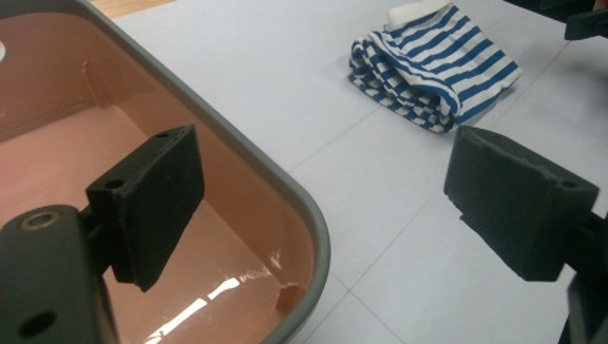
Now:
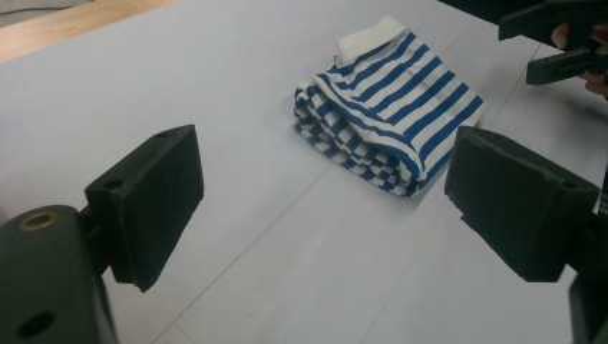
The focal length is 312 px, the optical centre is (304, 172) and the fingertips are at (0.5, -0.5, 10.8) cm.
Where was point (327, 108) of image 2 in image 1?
[379, 58]
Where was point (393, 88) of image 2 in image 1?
[436, 50]
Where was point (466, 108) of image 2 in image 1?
[502, 70]
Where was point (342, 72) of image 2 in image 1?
[391, 34]
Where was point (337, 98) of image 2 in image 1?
[388, 50]
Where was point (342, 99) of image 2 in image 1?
[391, 52]
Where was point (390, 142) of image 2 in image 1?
[433, 84]
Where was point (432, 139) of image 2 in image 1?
[470, 89]
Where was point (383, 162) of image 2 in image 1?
[425, 103]
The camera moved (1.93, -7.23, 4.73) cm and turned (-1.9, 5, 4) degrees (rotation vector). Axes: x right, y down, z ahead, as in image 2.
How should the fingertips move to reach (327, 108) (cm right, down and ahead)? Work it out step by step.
Match in image 1: (379, 58)
Lens distortion: small
Without the rotation = (379, 58) rotated by (1.9, -5, -4) degrees = (343, 44)
Shift in y = 44 - 108 = -64 px
Pixels from centre = 44 - 172 = -128 px
Depth = (focal length · move down - pixels from centre · move ahead) / shift = (312 · (-7.23) - (-128) · 4.73) / (-64) = (-2255.76 - (-605.44)) / (-64) = -1650.32 / (-64) = 25.8 cm
Right of the camera = (x - centre x) · depth / focal length = (327 - 304) · 25.8 / 312 = 1.9 cm
Down from the camera = (y - centre y) · depth / focal length = (108 - 172) · 25.8 / 312 = -5.3 cm
Offset = (right, down, depth) - fingertips = (1.9, -5.3, 25.8) - (0.5, -0.5, 10.8) = (1.4, -4.8, 15.0) cm
Would closing now pinch that exact spot? no
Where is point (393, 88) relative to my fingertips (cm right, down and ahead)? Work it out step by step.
Match in image 1: (436, 50)
Lens distortion: small
Without the rotation = (436, 50) rotated by (1.9, -5, -4) degrees = (398, 34)
Shift in y = 34 - 88 = -54 px
Pixels from centre = 34 - 172 = -138 px
Depth = (focal length · move down - pixels from centre · move ahead) / shift = (312 · (-7.23) - (-138) · 4.73) / (-54) = (-2255.76 - (-652.74)) / (-54) = -1603.02 / (-54) = 29.7 cm
Right of the camera = (x - centre x) · depth / focal length = (393 - 304) · 29.7 / 312 = 8.5 cm
Down from the camera = (y - centre y) · depth / focal length = (88 - 172) · 29.7 / 312 = -8.0 cm
Offset = (right, down, depth) - fingertips = (8.5, -8.0, 29.7) - (0.5, -0.5, 10.8) = (8.0, -7.5, 18.9) cm
Would closing now pinch that exact spot? no
